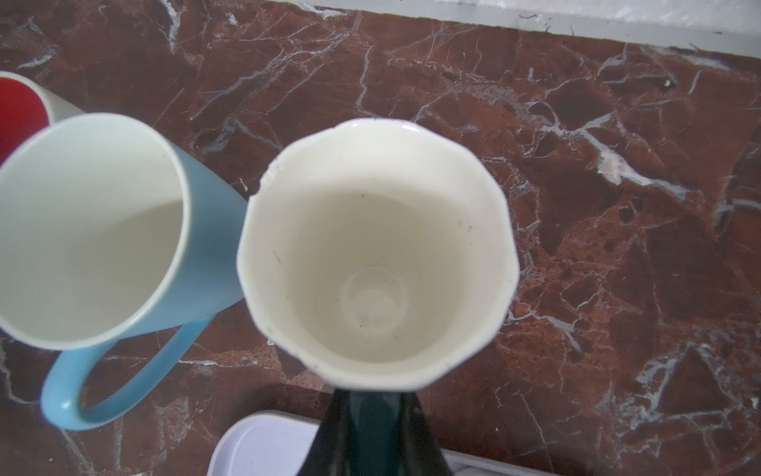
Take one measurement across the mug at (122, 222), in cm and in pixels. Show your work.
Actual span ≈ 12.2 cm
Edge pixels: (122, 116), (122, 414)
Span in the image = 414 − 116 = 298 px
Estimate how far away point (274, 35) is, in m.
0.229
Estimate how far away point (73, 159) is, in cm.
11.3
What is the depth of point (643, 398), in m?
0.176
